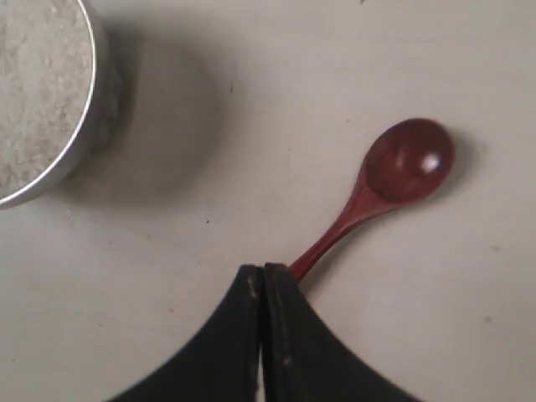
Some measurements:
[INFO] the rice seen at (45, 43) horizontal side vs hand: left
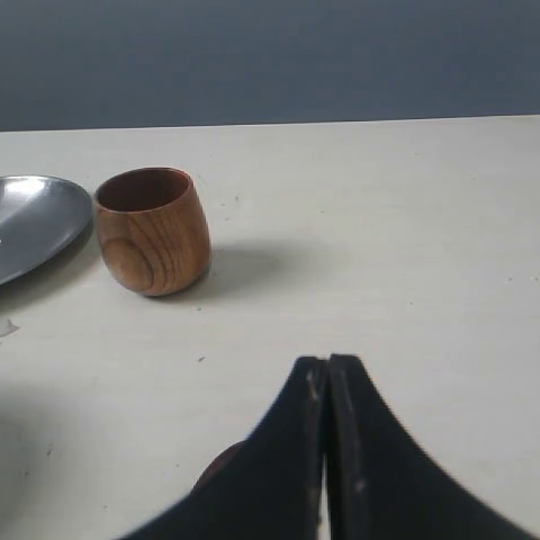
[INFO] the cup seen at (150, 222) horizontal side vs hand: left
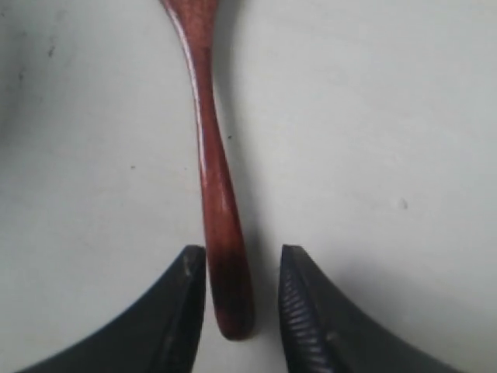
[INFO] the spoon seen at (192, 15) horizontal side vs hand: left
